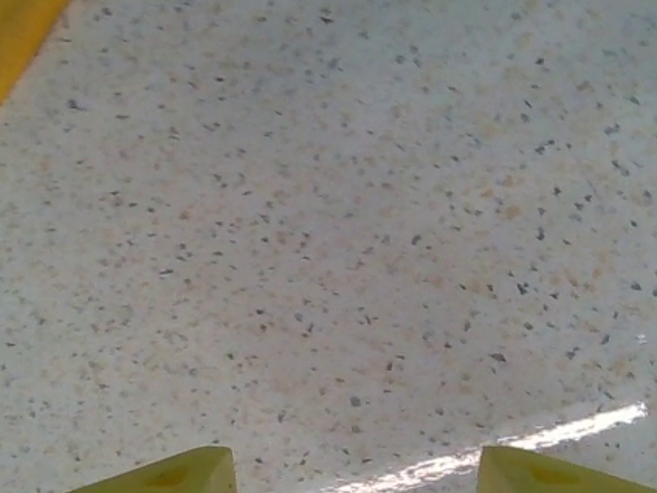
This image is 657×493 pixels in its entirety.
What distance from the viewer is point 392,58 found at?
0.581 feet

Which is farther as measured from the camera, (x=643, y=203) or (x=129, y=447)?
(x=129, y=447)

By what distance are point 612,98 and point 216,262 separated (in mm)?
134

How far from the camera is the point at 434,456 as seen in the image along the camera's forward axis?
0.646ft

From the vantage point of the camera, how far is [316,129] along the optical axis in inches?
7.45

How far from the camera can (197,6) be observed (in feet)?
0.640

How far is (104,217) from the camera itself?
0.223 m

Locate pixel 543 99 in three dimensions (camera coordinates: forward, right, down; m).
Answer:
(0.165, 0.059, -0.040)

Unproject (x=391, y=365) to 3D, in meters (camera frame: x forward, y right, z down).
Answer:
(0.196, 0.020, 0.038)

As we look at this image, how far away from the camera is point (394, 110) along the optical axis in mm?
180

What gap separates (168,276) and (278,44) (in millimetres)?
90

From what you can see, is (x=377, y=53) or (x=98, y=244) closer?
(x=377, y=53)

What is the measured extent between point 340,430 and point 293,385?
0.022 m

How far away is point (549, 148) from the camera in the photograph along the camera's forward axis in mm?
167

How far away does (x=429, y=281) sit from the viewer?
0.611 feet

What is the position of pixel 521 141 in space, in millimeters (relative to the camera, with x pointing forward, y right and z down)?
(169, 54, -29)

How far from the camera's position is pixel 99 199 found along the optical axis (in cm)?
22.2

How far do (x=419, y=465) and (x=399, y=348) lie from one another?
4.1 centimetres

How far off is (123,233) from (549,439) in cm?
16.0

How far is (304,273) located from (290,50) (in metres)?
0.071

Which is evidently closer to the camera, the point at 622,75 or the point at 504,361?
the point at 622,75

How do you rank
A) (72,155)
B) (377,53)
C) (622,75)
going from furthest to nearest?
(72,155) > (377,53) > (622,75)

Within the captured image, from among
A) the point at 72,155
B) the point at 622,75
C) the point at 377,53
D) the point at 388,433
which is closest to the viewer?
the point at 622,75
